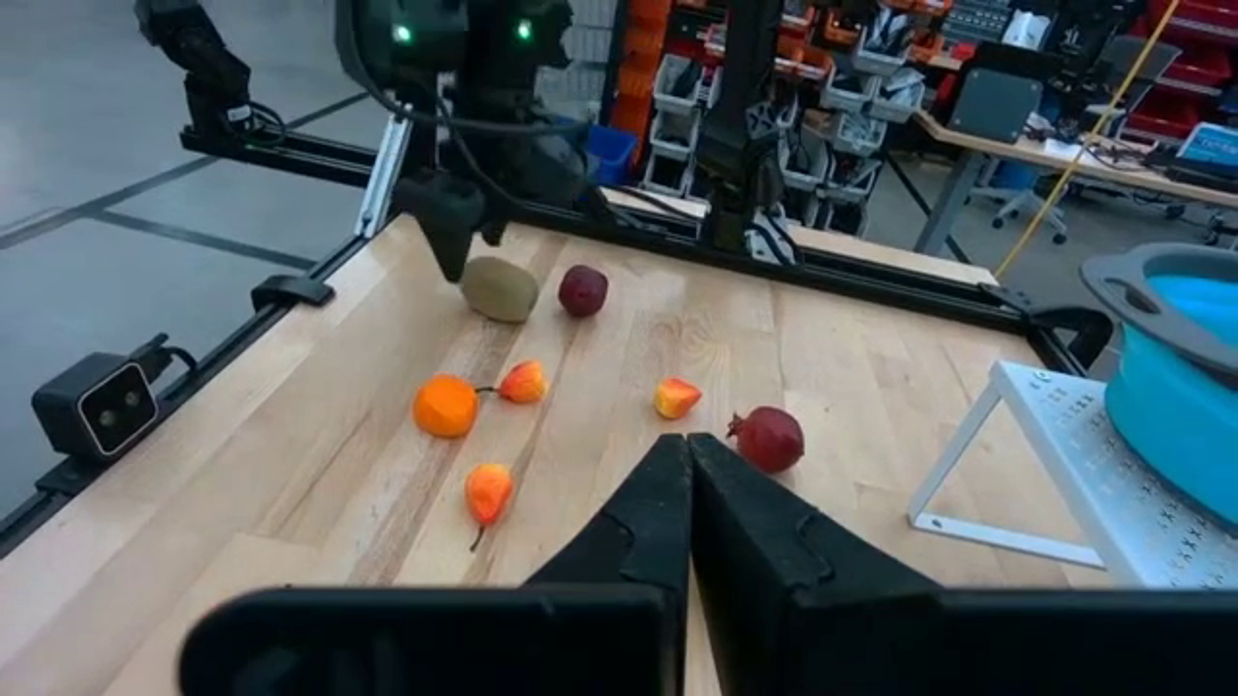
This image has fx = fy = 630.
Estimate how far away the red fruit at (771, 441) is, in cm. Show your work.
Physical span ≈ 4.4 cm
Edge pixels: (752, 413), (787, 466)
Span in pixels = √((787 - 752)² + (466 - 413)²) = 64 px
Depth = focal length · physical span / span in pixels = 630 · 4.4 / 64 = 43.3 cm
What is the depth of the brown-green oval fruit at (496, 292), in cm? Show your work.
Physical span ≈ 4.9 cm
Edge pixels: (486, 313), (511, 263)
Span in pixels = √((511 - 486)² + (313 - 263)²) = 56 px
Depth = focal length · physical span / span in pixels = 630 · 4.9 / 56 = 55.1 cm
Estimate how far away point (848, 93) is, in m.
2.039
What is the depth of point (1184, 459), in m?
0.277
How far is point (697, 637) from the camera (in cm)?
34.5
